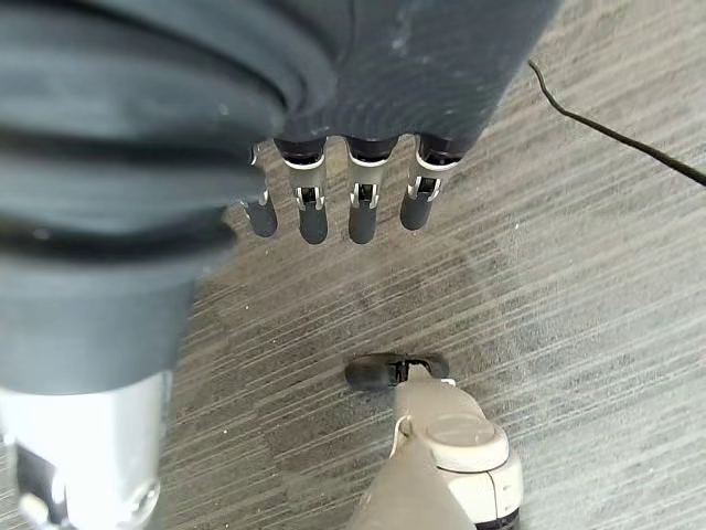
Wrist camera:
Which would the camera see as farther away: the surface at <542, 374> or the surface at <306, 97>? the surface at <542, 374>
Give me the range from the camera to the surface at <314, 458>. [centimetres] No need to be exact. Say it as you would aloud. sixty-four centimetres
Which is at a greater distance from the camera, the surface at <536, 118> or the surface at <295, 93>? the surface at <536, 118>
